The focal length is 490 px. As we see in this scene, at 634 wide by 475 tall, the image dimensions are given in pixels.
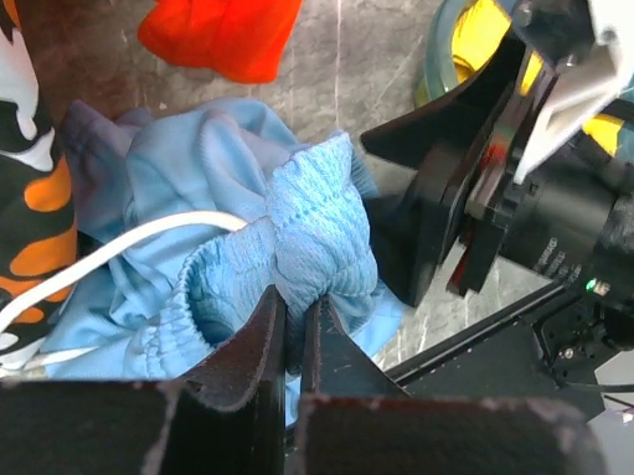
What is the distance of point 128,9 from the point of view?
0.36 meters

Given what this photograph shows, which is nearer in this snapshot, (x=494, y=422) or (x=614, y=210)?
(x=494, y=422)

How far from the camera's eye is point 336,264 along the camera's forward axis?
13.4 centimetres

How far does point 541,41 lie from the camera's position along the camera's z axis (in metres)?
0.14

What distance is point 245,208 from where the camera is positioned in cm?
28.6

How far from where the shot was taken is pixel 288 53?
39.9 centimetres

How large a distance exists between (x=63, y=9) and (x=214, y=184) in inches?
7.18

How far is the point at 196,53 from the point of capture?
342mm

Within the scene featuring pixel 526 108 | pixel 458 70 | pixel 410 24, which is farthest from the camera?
pixel 410 24

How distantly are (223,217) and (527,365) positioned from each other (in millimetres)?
333

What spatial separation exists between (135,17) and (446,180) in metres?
0.30

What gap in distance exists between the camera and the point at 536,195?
0.18 metres

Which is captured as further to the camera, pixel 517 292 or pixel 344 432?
pixel 517 292

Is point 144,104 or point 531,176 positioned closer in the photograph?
point 531,176

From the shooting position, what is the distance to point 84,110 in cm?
30.5

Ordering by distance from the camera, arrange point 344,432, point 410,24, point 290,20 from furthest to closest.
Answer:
1. point 410,24
2. point 290,20
3. point 344,432

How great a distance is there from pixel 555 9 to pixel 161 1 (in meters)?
0.30

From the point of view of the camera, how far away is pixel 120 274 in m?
0.28

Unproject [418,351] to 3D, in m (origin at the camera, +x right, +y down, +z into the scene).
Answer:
(0.087, 0.098, 0.414)

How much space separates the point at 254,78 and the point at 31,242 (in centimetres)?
23.0

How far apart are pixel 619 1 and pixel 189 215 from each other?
21.4cm

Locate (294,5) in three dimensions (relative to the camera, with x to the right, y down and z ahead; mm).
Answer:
(-15, -152, 319)

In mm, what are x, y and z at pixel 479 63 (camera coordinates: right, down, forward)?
(128, -136, 379)
